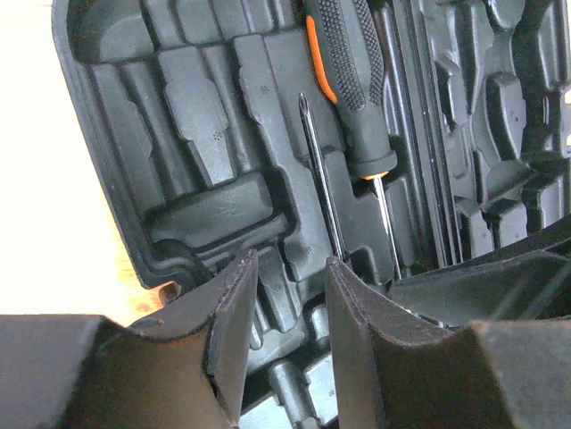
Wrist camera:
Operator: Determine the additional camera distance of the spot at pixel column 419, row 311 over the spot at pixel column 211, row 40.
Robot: The depth gap between the spot at pixel column 211, row 40 and the farther spot at pixel column 419, row 311 is 4.6 centimeters.
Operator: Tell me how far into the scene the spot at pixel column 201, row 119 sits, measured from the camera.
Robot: Along the camera's viewing axis, the spot at pixel column 201, row 119 is 13.0 centimeters out.
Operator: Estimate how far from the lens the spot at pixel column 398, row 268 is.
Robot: From the lens, the spot at pixel column 398, row 268 is about 19.5 centimeters away.
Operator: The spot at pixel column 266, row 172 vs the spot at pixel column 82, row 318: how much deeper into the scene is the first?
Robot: The spot at pixel column 266, row 172 is farther from the camera than the spot at pixel column 82, row 318 by 11.8 centimeters.
